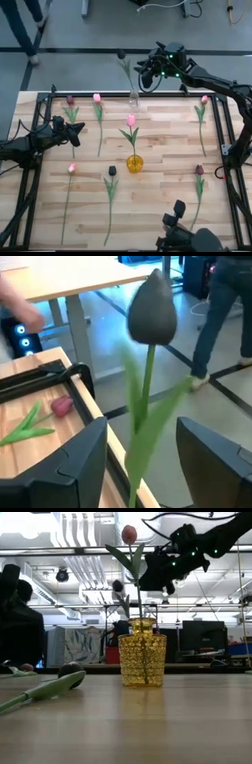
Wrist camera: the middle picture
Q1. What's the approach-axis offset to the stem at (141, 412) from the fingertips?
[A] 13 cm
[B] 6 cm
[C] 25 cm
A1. [B]

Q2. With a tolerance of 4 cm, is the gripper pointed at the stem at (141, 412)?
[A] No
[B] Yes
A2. [B]

